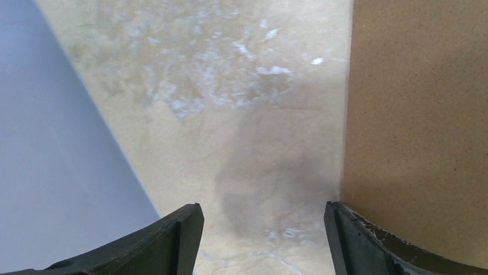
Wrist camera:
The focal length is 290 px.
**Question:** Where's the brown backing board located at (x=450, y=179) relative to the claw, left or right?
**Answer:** Right

